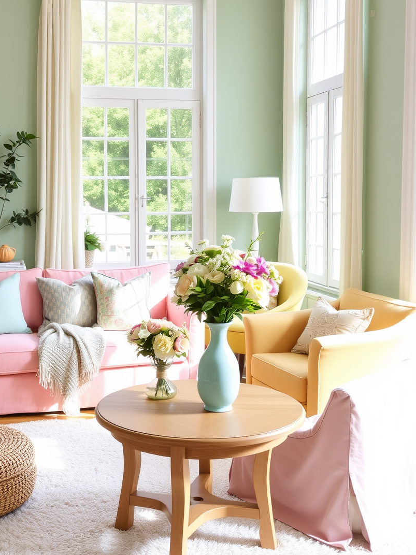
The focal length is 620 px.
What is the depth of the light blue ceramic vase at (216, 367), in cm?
246.9
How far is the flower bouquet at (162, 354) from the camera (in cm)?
257.4
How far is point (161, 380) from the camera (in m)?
2.633
